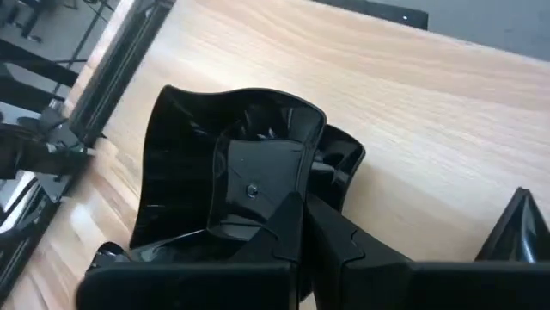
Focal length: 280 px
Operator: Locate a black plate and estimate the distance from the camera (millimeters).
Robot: [232, 172], 136 mm
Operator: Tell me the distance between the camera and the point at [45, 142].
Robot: 527 mm
